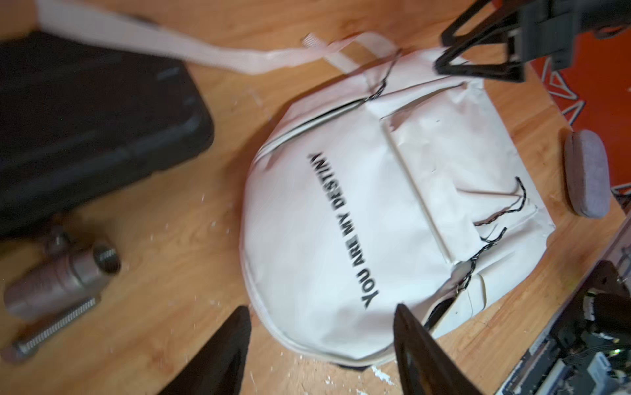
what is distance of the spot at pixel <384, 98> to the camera The depth is 308 millimeters.
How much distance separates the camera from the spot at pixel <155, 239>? 244 millimeters or so.
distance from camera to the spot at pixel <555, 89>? Somewhere near 520 millimeters.
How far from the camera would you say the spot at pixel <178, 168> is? About 264 millimeters.
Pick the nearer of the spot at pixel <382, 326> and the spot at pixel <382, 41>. It's the spot at pixel <382, 326>.
